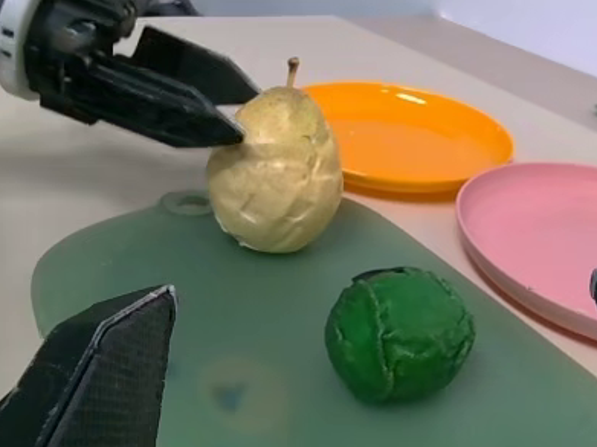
Query: how about pixel (530, 344), is it farther than 50 cm from the camera
(1) Yes (2) No
Result: (2)
Query: please estimate depth for pixel (324, 244)
(1) 60.8 cm (2) 35.0 cm (3) 105.6 cm
Result: (2)
Query: Nearer to camera: pixel (341, 287), or pixel (183, 421)?
(1) pixel (183, 421) (2) pixel (341, 287)
Result: (1)
